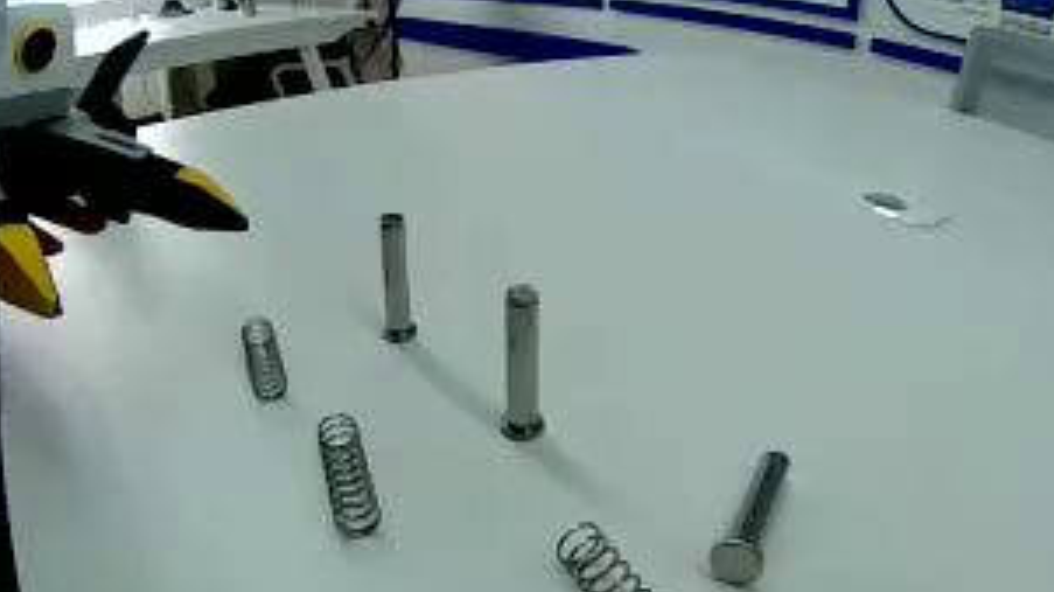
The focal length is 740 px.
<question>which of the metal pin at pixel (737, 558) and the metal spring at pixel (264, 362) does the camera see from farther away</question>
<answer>metal spring</answer>
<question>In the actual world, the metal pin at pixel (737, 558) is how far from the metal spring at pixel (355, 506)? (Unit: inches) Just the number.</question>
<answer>4.8</answer>
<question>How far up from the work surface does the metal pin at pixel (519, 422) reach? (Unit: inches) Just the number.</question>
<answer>2.2</answer>
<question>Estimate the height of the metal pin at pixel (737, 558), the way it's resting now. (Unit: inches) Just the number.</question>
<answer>0.6</answer>
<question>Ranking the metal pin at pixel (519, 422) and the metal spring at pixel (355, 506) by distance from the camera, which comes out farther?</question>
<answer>metal pin</answer>
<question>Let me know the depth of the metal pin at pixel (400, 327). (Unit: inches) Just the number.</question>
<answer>13.3</answer>
